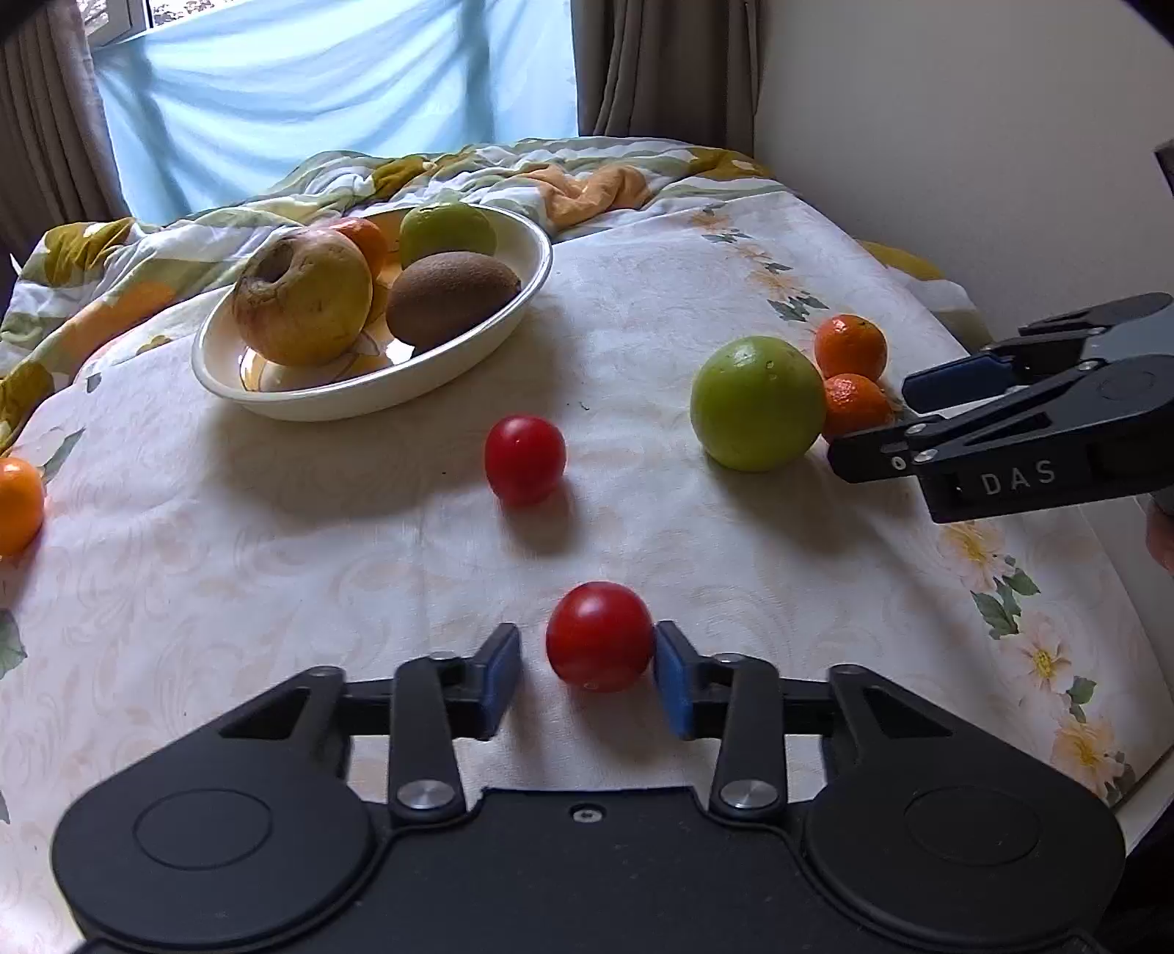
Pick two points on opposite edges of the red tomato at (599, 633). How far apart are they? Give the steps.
Actual size: about 2.9 cm
Endpoints: (599, 581), (599, 692)
Size in the image = 692 - 581 = 111 px
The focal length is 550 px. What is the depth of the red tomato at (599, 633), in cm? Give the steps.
Distance from the camera = focal length * actual size / size in the image = 550 * 2.9 / 111 = 14.4 cm
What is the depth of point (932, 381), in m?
0.187
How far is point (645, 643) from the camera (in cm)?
13.8
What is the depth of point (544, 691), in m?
0.153
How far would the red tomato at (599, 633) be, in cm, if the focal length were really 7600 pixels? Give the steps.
Distance from the camera = focal length * actual size / size in the image = 7600 * 2.9 / 111 = 198.6 cm
